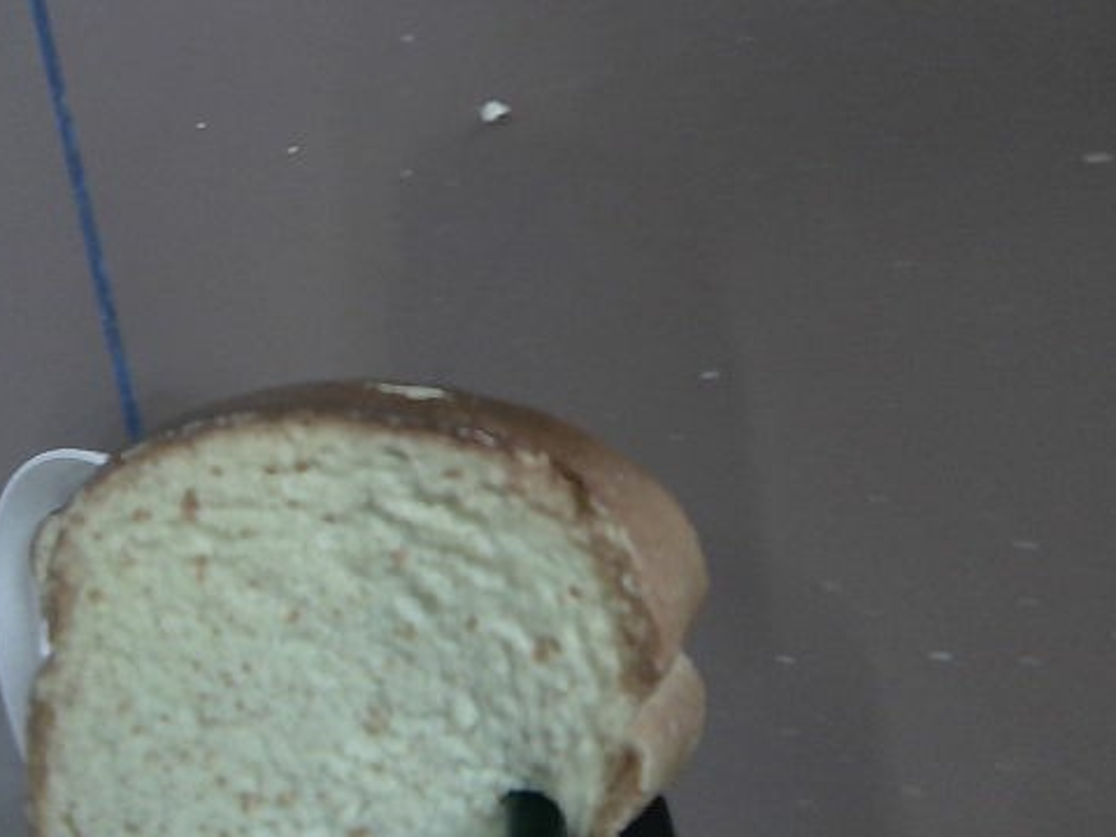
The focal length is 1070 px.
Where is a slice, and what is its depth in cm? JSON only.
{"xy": [349, 610], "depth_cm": 12.7}
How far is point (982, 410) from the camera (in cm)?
21.2
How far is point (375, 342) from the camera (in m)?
0.320
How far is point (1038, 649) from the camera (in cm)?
21.1
